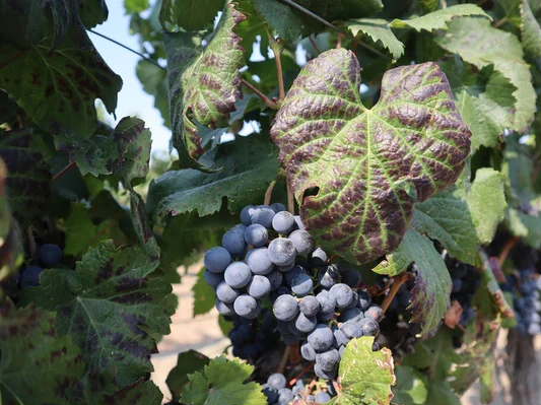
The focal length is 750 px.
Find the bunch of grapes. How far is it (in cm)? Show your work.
Location: (289, 286)
Endpoints: (224, 233), (356, 337)
Size in the image = sqrt((356 - 224)^2 + (337 - 233)^2) = 168 px
Real size ≈ 10.5 cm
Distance = focal length * real size / size in the image = 750 * 10.5 / 168 = 46.9 cm
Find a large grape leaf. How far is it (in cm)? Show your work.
Location: (366, 150)
Endpoints: (332, 250), (399, 67)
Size in the image = sqrt((399 - 332)^2 + (250 - 67)^2) = 195 px
Real size ≈ 11.5 cm
Distance = focal length * real size / size in the image = 750 * 11.5 / 195 = 44.2 cm
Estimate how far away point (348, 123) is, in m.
0.452
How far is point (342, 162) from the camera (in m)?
0.441
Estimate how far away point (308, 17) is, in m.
0.525
